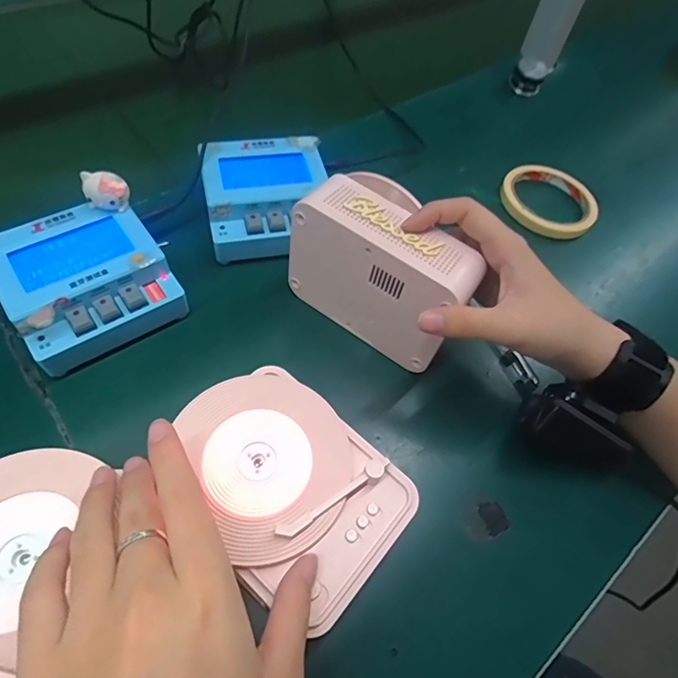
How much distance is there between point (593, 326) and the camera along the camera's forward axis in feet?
0.891

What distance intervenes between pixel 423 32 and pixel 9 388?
2.663ft

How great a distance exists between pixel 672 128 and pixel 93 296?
95.3cm

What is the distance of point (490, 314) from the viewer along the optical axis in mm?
259

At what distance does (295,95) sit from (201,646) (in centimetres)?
54.1

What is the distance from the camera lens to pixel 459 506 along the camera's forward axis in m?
0.294

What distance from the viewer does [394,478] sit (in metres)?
0.257

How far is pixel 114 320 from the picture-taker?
30.5 centimetres

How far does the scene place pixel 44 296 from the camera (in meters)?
0.287

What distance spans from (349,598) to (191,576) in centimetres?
9.1

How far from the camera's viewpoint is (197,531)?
0.594 ft

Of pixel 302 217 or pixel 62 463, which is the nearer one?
pixel 62 463

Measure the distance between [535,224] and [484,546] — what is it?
0.975 ft

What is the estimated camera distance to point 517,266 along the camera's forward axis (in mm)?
267

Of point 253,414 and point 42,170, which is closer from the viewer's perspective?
point 253,414

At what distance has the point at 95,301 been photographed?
0.993 ft

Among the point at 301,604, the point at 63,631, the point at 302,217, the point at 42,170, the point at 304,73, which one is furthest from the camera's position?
the point at 42,170

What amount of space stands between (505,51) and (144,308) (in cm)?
60.3

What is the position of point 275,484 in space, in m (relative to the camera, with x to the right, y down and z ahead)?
(-0.034, 0.078, 0.243)

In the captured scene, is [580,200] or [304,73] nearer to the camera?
[580,200]

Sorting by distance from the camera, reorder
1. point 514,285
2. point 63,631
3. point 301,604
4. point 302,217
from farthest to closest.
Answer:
point 302,217 → point 514,285 → point 301,604 → point 63,631

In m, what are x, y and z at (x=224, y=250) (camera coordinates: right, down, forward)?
(-0.091, -0.070, 0.358)

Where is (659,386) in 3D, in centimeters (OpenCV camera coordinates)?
(19.7, 2.9, 27.8)
